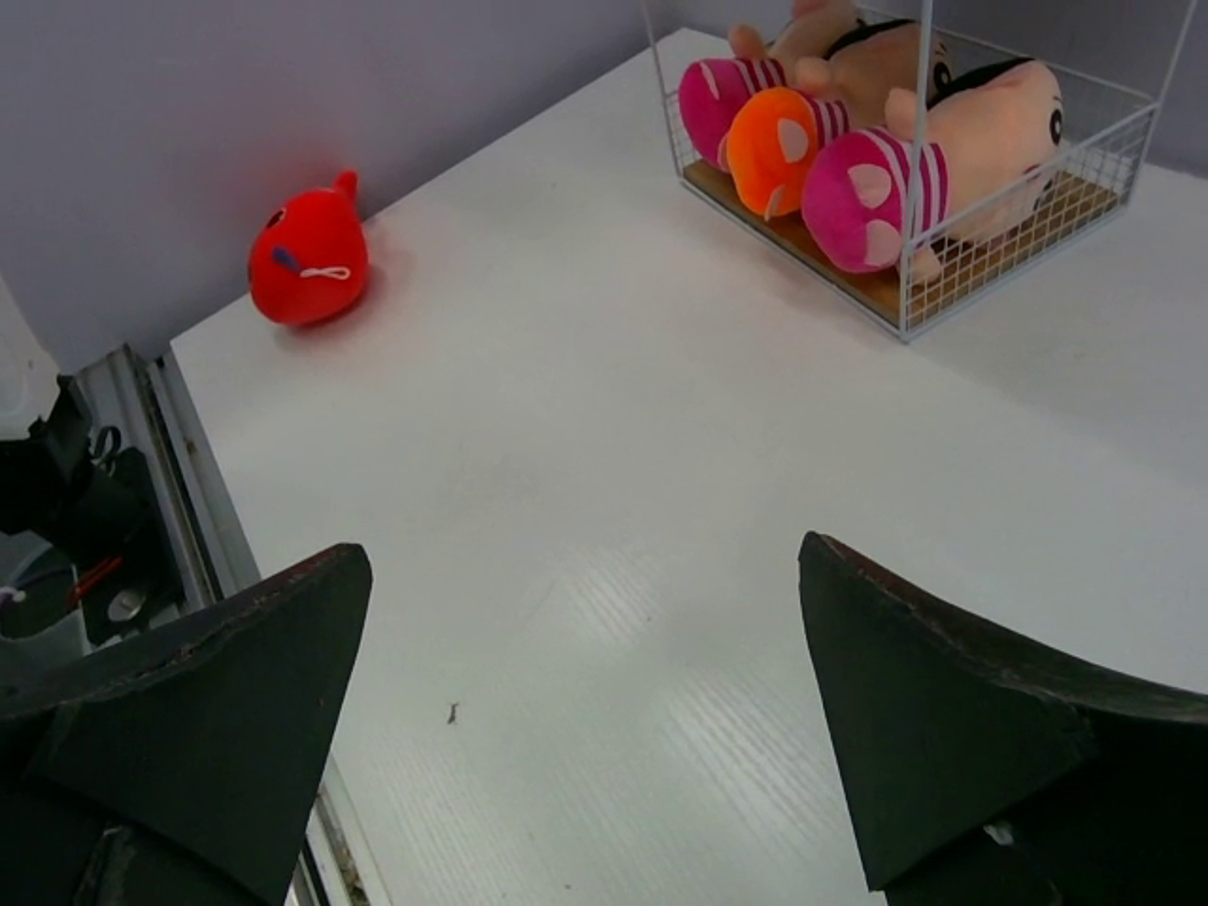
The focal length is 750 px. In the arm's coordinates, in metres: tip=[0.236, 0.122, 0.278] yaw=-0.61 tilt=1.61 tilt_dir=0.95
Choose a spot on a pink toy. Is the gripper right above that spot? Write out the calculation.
Pink toy: pixel (995, 121)
Going straight down, the gripper lands at: (732, 875)
Error right in the image ≈ 0.219 m
Error up in the image ≈ 0.365 m
Image right, in the arm's axes = (cos(yaw), sin(yaw)) = (cos(-0.61), sin(-0.61)) = (0.820, -0.573)
Image up, in the arm's axes = (-sin(yaw), cos(yaw)) = (0.573, 0.820)
Move = error right * image right + error up * image up = 0.219 * (0.820, -0.573) + 0.365 * (0.573, 0.820) = (0.389, 0.174) m
Target = tip + move = (0.236, 0.122) + (0.389, 0.174) = (0.625, 0.296) m
Length of the move = sqrt(0.389^2 + 0.174^2) = 0.426 m
Lined up (within 0.02 m)? 0.426 >= 0.02, so no
